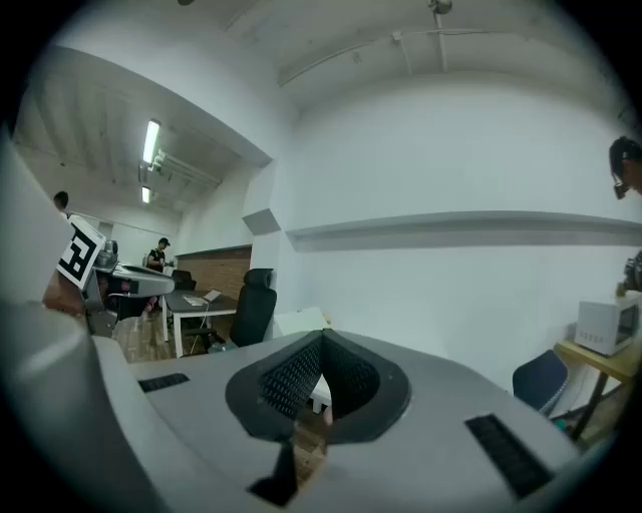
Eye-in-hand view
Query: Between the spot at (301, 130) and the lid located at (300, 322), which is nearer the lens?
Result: The lid located at (300, 322) sits closer.
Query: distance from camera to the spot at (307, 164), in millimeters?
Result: Close to 1192 millimeters.
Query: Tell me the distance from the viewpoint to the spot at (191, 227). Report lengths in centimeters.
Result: I'd say 303.0 centimeters.
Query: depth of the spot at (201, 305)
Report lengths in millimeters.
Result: 1172 millimeters or so.
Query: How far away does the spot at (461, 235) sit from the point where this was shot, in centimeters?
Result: 70.2 centimeters.
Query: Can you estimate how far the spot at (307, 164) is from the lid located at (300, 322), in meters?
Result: The distance is about 1.215 meters.
